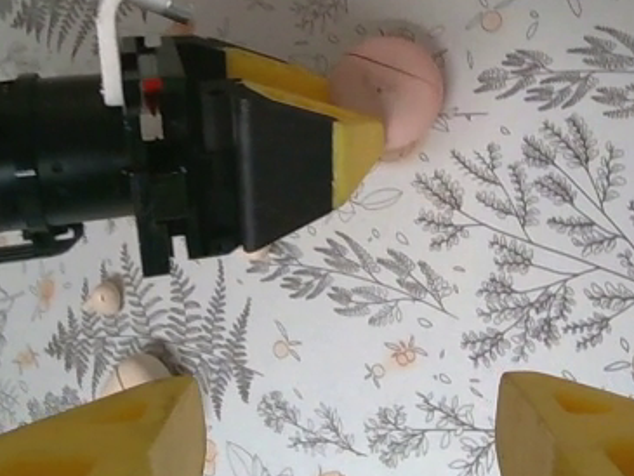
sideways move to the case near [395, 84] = Right: 2.3 cm.
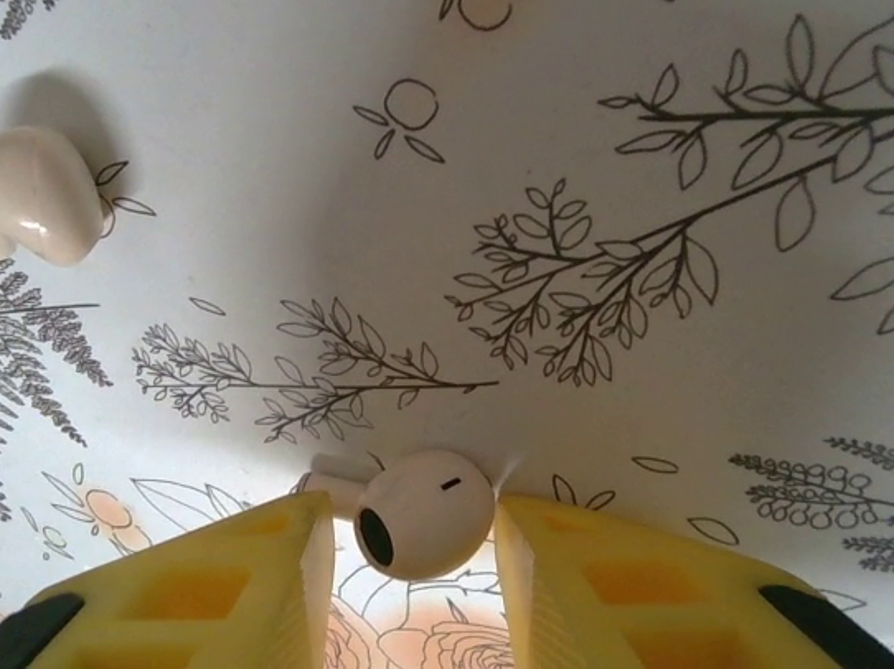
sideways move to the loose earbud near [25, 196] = Left: 4.7 cm.
